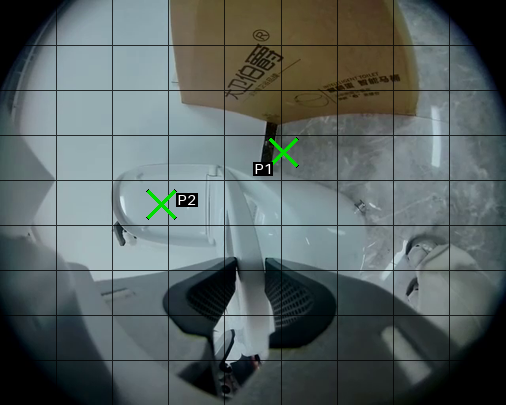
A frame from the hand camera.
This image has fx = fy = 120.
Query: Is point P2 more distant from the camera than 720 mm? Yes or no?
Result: No.
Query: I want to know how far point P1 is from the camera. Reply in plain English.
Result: Roughly 765 mm.
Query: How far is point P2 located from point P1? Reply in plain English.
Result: About 773 mm, straight-line.
